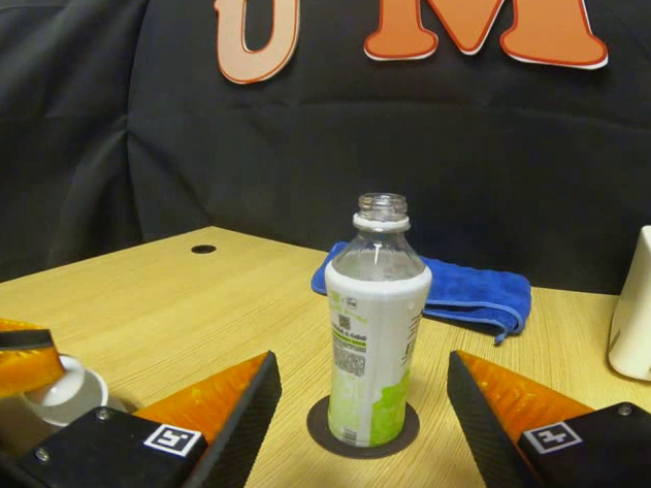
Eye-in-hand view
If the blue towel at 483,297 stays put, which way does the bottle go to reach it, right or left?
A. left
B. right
B
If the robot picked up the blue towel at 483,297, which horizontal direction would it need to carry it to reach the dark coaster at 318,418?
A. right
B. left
B
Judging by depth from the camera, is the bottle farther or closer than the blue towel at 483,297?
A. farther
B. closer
B
